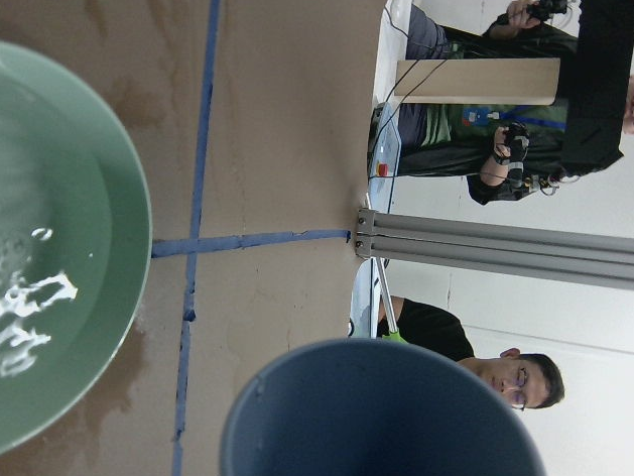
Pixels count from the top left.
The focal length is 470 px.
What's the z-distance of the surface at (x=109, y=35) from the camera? about 8.7 in
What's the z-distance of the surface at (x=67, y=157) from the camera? about 7.0 in
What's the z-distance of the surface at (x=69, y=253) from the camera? about 7.5 in
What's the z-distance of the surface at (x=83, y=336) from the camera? about 7.2 in
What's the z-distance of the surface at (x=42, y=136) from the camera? about 6.7 in
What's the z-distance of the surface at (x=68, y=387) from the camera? about 6.6 in
